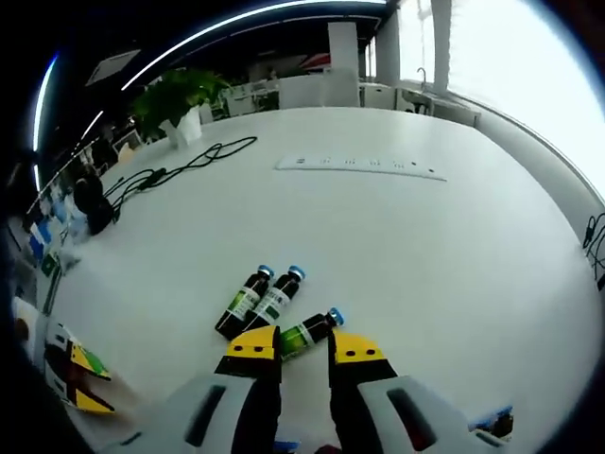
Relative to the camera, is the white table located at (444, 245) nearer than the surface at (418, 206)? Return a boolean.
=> True
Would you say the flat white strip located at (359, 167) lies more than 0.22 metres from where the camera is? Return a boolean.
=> True
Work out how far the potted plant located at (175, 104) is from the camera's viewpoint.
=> 43.3 centimetres
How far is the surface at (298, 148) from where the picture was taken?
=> 38.1 centimetres
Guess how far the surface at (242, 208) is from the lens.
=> 25.3 centimetres
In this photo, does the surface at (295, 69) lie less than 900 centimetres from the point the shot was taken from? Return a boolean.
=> True
